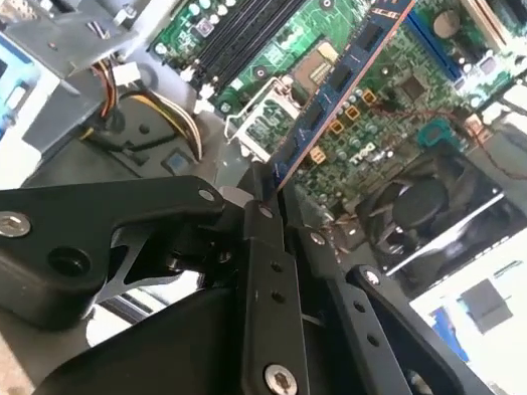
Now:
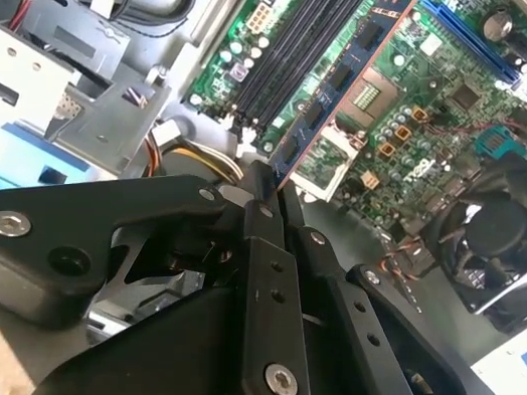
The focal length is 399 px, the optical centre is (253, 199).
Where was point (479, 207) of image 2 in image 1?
[408, 186]
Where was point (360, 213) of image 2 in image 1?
[306, 188]
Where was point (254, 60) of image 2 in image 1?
[220, 17]
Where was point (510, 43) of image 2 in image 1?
[456, 43]
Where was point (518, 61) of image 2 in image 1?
[461, 60]
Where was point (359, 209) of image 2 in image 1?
[305, 184]
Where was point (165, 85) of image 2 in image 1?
[133, 29]
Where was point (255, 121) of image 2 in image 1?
[215, 79]
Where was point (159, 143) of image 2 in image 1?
[118, 83]
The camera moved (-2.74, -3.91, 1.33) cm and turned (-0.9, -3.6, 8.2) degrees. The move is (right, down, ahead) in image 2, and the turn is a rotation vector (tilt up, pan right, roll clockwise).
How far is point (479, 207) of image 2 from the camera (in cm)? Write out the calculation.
In image 1: (408, 186)
Lens distortion: small
With the camera's turn undone = (408, 186) rotated by (0.9, 3.6, -8.2) degrees = (434, 155)
Shift in y = 155 - 207 = -52 px
Pixels from centre = 155 - 199 = -44 px
Depth = (focal length * move down - pixels from centre * move ahead) / shift = (399 * (-3.91) - (-44) * 1.33) / (-52) = (-1560.09 - (-58.52)) / (-52) = -1501.57 / (-52) = 28.9 cm
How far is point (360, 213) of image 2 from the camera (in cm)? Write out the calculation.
In image 1: (306, 188)
Lens distortion: small
With the camera's turn undone = (306, 188) rotated by (0.9, 3.6, -8.2) degrees = (329, 172)
Shift in y = 172 - 213 = -41 px
Pixels from centre = 172 - 199 = -27 px
Depth = (focal length * move down - pixels from centre * move ahead) / shift = (399 * (-3.91) - (-27) * 1.33) / (-41) = (-1560.09 - (-35.91)) / (-41) = -1524.18 / (-41) = 37.2 cm
